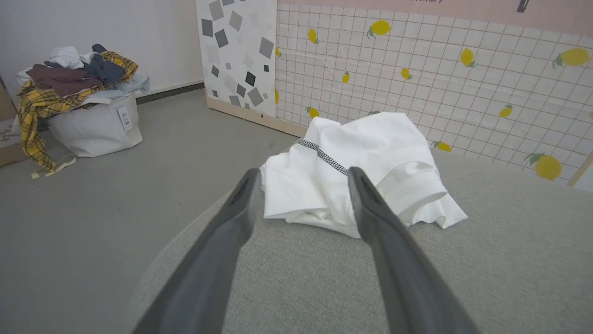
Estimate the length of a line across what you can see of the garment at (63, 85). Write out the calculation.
True span: about 11.1 cm
Edges: (62, 96), (65, 68)
Span in pixels = sqrt((65 - 62)^2 + (96 - 68)^2) = 28 px
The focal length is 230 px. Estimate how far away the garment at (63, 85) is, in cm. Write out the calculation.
Depth = focal length * true span / span in pixels = 230 * 11.1 / 28 = 91.2 cm
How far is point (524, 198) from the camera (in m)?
0.332
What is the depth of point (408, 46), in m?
0.836
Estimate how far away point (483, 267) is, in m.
0.229
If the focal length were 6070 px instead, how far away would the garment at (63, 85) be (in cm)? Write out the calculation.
Depth = focal length * true span / span in pixels = 6070 * 11.1 / 28 = 2406.3 cm
